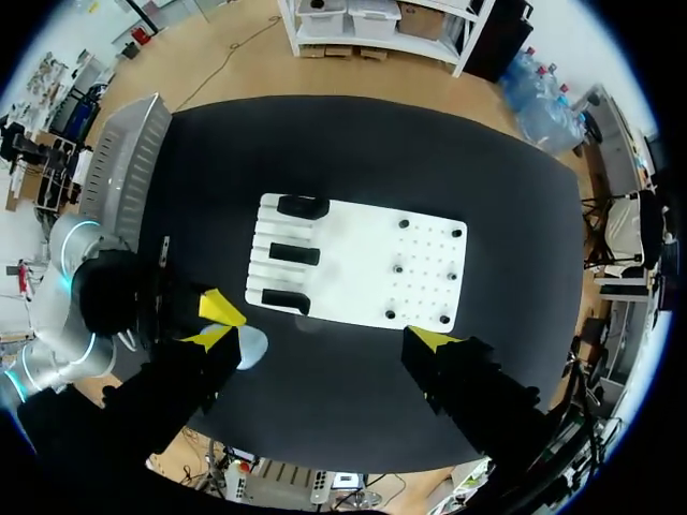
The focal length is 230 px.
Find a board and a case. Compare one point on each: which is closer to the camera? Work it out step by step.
Board: at (365, 268), depth: about 28.8 cm
Case: at (249, 346), depth: about 15.0 cm
Compare the depths: 15.0 < 28.8
Answer: case
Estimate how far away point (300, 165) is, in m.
0.310
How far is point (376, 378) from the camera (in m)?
0.283
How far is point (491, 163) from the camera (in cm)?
28.6
